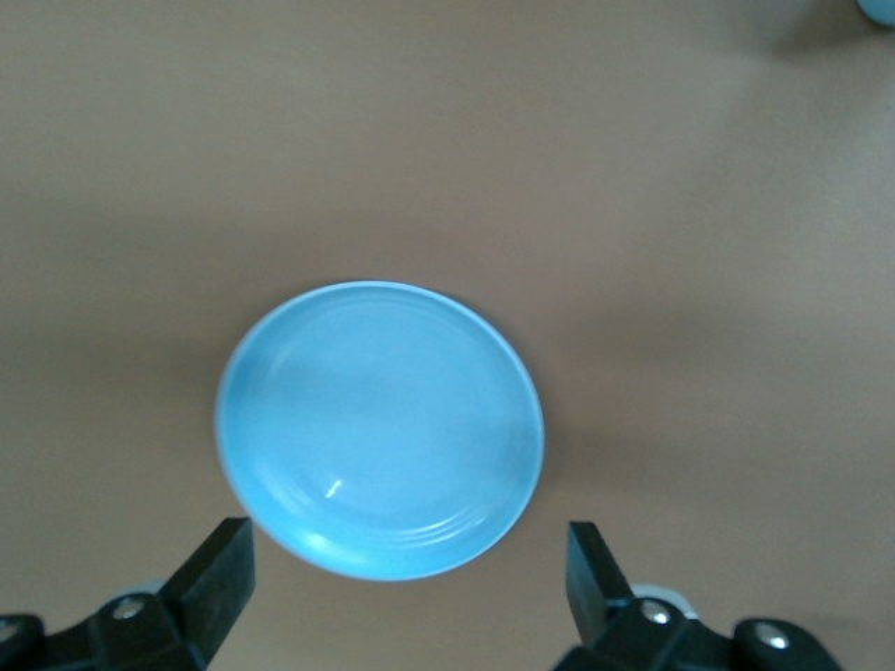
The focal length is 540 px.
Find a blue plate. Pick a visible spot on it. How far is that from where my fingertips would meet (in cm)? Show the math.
Where the fingertips would meet: pixel (415, 534), depth ≈ 16.4 cm
Blue plate: pixel (381, 425), depth ≈ 34.8 cm
Forward = object depth - fingertip depth = 34.8 - 16.4 = 18.4 cm
Right of the fingertips ≈ -3.4 cm
Down from the fingertips ≈ -0.3 cm
Distance = √(forward² + right² + down²) = √(18.4² + (-3.4)² + (-0.3)²) = 18.7 cm
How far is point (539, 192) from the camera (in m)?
0.307
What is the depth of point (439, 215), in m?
0.314
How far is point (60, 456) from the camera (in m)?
0.370
